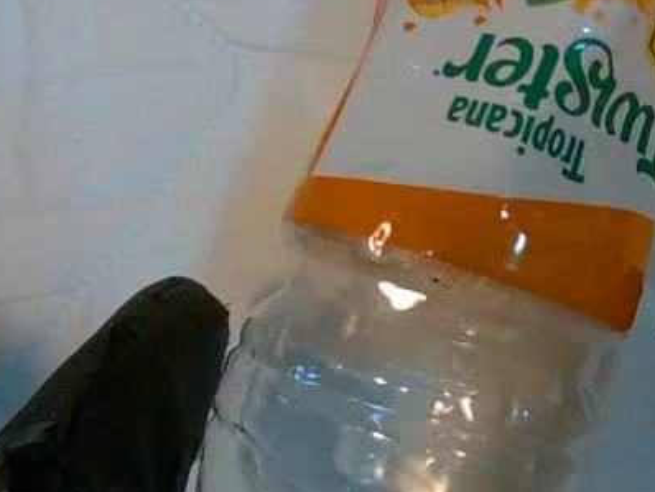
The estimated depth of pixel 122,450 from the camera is 70 mm.
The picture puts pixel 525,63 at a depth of 88 mm.
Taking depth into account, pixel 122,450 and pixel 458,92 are 58 mm apart.
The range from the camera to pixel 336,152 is 97 mm.
